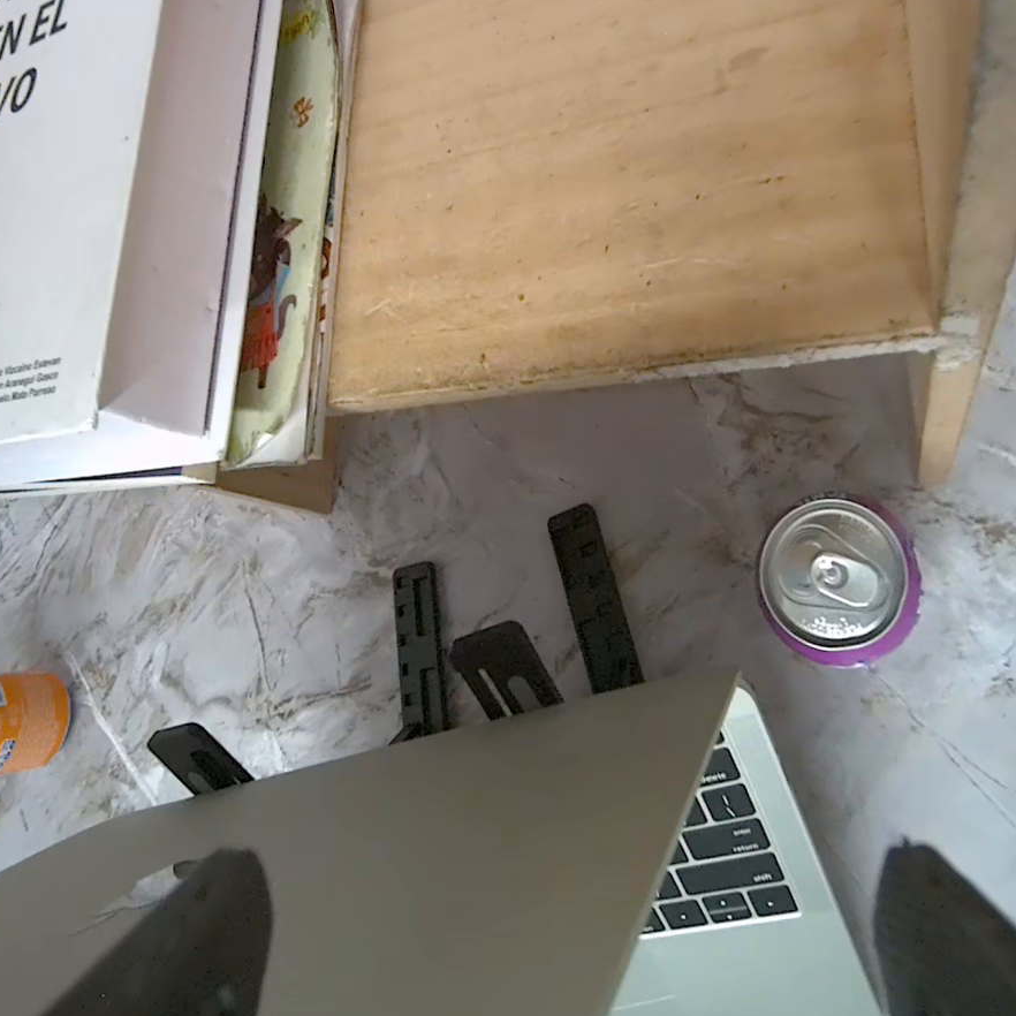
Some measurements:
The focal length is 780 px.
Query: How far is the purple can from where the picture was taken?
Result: 11.7 in
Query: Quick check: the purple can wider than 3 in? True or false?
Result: False
